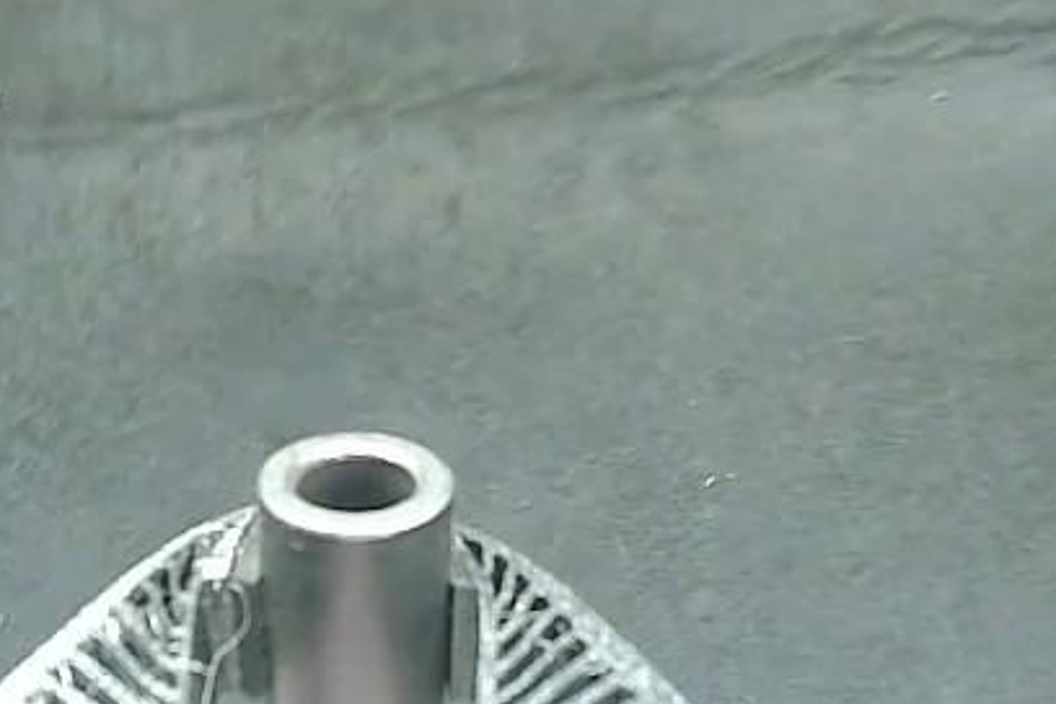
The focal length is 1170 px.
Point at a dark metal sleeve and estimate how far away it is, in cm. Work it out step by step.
Location: (350, 617)
Edges: (265, 628), (451, 628)
Apparent size = 451 - 265 = 186 px
Physical size ≈ 2.0 cm
Distance = focal length * physical size / apparent size = 1170 * 2.0 / 186 = 12.6 cm
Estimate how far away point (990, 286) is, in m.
0.302
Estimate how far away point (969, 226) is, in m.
0.306
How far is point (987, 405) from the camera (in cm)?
29.4
